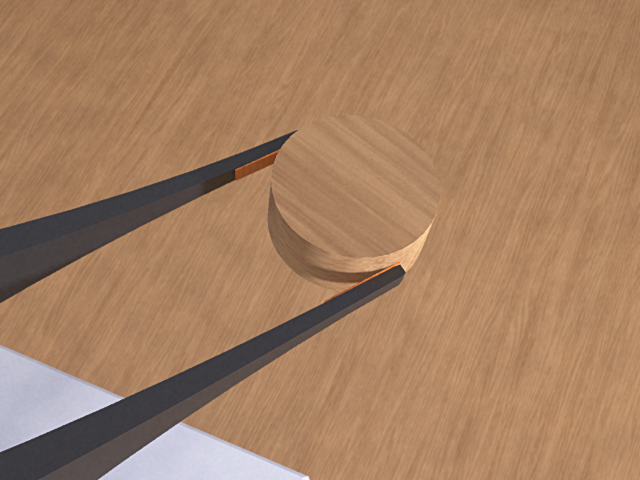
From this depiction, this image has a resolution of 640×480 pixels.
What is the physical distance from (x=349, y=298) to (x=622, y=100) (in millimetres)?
1356

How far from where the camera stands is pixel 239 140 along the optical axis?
151.3cm

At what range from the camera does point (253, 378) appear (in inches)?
51.34

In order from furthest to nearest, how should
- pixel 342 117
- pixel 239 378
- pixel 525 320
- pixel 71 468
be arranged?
pixel 525 320 → pixel 342 117 → pixel 239 378 → pixel 71 468

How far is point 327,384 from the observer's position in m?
1.290

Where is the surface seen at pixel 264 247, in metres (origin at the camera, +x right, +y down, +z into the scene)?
(-0.085, 0.011, 1.409)

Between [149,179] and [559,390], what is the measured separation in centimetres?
71.4

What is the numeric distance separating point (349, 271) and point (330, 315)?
0.049ft

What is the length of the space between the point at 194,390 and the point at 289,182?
0.064 meters

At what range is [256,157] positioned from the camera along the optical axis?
0.871 ft

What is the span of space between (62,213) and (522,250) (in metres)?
1.184

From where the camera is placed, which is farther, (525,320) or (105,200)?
(525,320)

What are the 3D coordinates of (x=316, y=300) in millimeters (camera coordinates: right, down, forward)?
(-5, 89, 1357)

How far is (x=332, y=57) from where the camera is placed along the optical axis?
1585 millimetres

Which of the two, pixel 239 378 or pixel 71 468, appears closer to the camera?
pixel 71 468

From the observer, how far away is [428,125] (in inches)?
58.93

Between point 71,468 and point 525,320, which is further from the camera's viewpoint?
point 525,320

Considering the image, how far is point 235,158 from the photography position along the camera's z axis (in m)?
0.264

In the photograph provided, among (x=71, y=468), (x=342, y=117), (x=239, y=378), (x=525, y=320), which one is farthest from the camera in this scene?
(x=525, y=320)

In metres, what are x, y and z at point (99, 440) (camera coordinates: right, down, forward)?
(-0.051, 0.046, 0.213)

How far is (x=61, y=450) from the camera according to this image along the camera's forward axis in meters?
0.209

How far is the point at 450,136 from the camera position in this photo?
4.864ft
